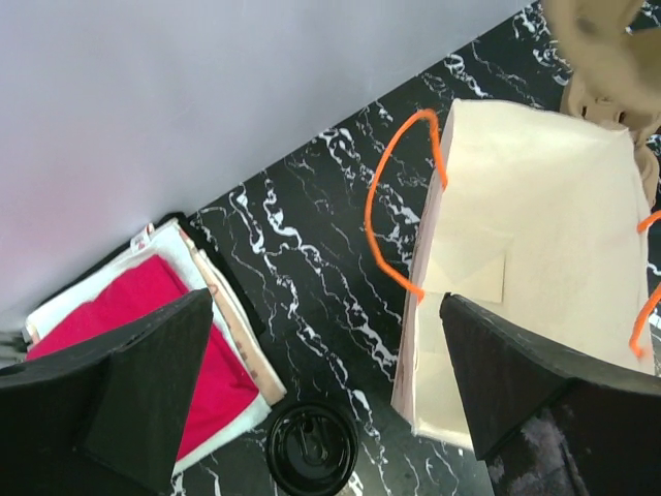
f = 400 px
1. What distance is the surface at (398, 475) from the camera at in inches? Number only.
17.5
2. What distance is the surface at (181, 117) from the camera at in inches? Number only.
16.9
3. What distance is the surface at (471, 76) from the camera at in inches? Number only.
23.1
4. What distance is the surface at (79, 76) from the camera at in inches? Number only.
13.2
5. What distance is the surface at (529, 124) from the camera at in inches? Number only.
10.4
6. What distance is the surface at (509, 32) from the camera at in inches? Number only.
23.7
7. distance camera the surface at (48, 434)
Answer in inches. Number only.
2.5
